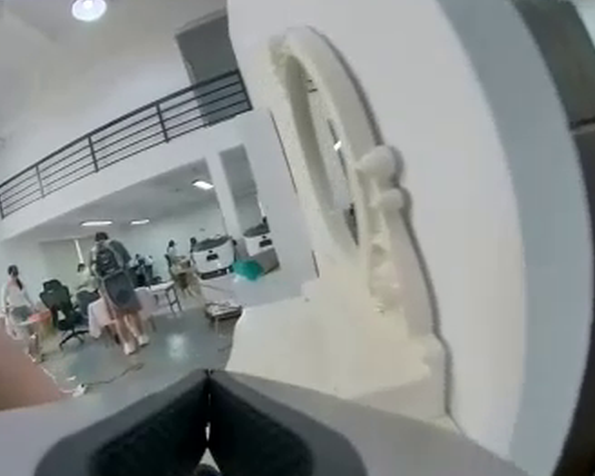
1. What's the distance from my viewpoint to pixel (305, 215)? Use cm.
194.0
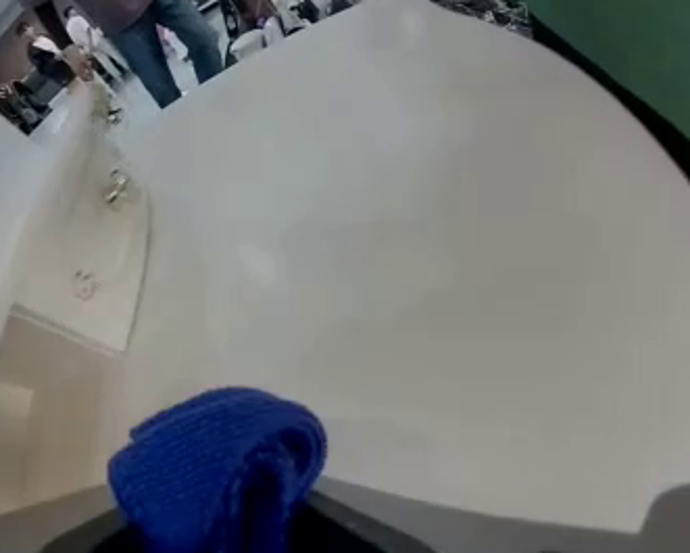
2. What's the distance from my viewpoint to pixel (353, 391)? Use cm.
12.2
